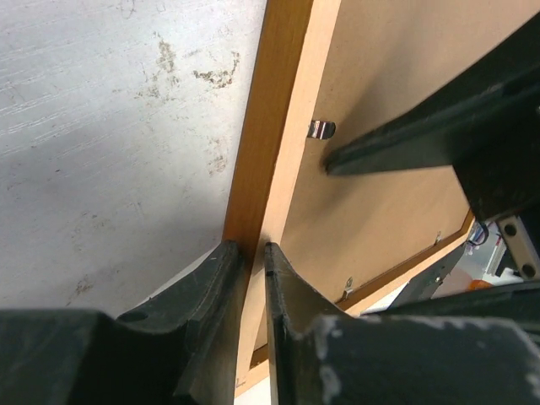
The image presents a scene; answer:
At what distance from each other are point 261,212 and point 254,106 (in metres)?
0.04

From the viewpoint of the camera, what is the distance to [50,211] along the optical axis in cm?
9.9

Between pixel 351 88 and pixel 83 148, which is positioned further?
pixel 351 88

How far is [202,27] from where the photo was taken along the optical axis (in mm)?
112

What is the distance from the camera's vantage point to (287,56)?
12.5 cm

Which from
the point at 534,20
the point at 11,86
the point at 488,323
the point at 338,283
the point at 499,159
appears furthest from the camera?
the point at 338,283

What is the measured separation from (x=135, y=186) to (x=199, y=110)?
0.109 ft

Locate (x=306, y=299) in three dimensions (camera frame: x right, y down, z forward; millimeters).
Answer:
(9, 23, 86)

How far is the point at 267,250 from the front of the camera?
0.13m

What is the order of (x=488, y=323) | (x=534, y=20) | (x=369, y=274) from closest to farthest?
1. (x=488, y=323)
2. (x=534, y=20)
3. (x=369, y=274)

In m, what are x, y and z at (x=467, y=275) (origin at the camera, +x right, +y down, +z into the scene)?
(0.444, 0.164, 0.819)

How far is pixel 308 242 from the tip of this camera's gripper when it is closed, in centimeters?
5.3

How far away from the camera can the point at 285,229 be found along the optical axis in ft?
0.56

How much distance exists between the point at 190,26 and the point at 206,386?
98 millimetres

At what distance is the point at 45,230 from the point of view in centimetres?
10.0

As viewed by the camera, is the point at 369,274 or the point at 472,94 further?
the point at 369,274

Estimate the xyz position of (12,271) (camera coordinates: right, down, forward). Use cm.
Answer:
(-7.0, 1.9, 9.7)

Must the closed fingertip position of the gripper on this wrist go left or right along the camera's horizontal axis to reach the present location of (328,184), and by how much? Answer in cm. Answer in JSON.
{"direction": "right", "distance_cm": 3.7}

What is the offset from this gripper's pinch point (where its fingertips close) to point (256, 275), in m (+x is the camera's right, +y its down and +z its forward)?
(0.002, 0.012, 0.003)

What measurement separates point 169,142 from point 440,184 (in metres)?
0.30

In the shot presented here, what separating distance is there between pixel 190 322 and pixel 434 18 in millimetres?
208

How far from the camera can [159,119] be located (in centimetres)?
11.3

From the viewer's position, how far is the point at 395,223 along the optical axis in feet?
0.95

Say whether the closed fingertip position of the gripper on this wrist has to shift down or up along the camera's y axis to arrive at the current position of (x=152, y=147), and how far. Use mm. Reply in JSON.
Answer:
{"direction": "up", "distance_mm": 36}

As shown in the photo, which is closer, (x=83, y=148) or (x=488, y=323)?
(x=488, y=323)

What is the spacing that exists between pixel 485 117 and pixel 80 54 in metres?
0.15

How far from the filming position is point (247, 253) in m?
0.15
